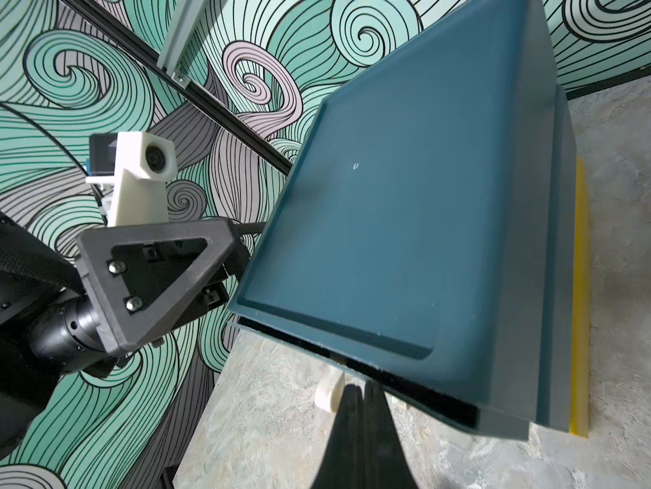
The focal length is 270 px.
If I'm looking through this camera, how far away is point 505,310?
Around 0.08 metres.
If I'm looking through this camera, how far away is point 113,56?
Around 0.63 metres.
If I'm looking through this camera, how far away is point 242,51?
Around 0.54 metres.
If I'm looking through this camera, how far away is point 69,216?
Around 0.58 metres.
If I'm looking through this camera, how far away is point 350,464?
Around 0.06 metres.
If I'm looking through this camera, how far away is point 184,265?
Around 0.19 metres.
